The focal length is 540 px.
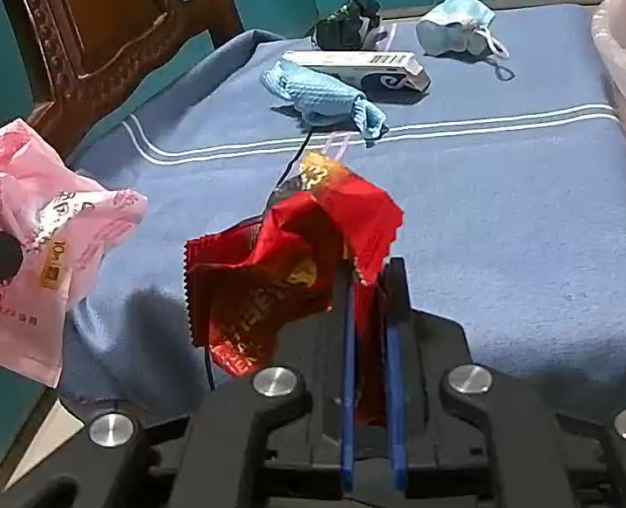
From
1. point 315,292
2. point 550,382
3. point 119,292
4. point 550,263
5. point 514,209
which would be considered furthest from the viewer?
point 119,292

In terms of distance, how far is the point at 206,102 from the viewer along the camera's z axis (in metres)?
0.535

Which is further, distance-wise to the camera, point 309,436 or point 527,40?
point 527,40

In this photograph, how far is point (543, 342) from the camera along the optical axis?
228 mm

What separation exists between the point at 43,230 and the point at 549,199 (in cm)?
26.4

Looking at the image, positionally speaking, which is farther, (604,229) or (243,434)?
(604,229)

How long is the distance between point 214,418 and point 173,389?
26.1cm

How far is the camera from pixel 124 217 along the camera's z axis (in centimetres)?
23.5

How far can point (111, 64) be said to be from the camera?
16.66 inches

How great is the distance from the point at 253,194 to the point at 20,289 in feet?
0.661

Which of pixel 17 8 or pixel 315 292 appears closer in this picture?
pixel 315 292

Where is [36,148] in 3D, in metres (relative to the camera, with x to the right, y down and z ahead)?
(-0.124, -0.041, 0.214)

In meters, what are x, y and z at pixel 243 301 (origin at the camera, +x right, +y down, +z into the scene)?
(-0.017, 0.012, 0.132)

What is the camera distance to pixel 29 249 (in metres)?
0.207

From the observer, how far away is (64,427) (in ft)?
2.620

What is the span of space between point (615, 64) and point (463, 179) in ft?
0.415

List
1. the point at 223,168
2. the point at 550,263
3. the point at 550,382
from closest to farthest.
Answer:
the point at 550,382, the point at 550,263, the point at 223,168

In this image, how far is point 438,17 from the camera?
17.31 inches

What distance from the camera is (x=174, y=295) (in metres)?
0.321

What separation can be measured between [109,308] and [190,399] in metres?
0.080

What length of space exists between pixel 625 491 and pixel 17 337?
23.1cm

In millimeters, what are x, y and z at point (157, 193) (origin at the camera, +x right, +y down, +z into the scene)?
(-126, -46, 422)

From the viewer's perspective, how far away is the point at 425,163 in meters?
0.351
